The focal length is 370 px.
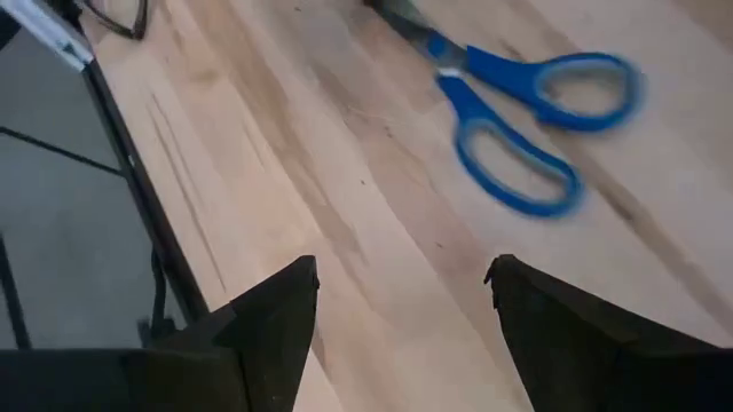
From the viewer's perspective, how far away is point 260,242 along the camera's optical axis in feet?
0.810

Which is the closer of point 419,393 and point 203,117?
point 419,393

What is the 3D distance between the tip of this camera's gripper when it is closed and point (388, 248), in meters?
0.109

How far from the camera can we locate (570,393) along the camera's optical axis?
0.230 feet

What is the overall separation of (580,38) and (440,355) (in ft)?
0.620

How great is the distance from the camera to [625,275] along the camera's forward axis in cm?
17.8

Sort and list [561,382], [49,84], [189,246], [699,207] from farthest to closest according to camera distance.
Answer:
[49,84] > [189,246] > [699,207] > [561,382]

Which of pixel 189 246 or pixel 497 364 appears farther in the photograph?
pixel 189 246

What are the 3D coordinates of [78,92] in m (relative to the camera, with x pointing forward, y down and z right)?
(0.334, -0.104, -0.268)

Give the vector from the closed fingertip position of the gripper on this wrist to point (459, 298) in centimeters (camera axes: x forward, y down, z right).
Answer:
(9.2, 3.1, 3.6)

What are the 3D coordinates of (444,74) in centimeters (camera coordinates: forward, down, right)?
(22.3, -7.9, 4.3)

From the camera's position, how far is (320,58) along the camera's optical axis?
0.254 m

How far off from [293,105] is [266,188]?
60 mm

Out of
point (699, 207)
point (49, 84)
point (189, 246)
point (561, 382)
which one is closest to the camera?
point (561, 382)

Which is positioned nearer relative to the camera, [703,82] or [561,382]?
[561,382]

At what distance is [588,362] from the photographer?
0.065 metres

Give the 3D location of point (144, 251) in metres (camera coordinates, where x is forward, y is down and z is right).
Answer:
(0.292, 0.035, -0.181)

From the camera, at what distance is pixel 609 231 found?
0.183 meters

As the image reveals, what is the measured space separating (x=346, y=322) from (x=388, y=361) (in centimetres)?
3.3

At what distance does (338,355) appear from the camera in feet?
0.714

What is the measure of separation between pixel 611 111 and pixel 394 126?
11.7cm

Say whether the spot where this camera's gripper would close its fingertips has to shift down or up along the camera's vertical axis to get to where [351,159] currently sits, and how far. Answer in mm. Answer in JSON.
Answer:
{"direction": "up", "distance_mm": 48}

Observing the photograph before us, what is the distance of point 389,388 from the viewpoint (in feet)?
0.674

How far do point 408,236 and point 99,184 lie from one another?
0.901 ft

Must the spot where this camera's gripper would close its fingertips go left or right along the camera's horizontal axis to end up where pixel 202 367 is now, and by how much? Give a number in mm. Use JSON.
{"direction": "left", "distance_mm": 33}

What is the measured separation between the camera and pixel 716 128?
0.576ft

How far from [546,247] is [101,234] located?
0.334 meters
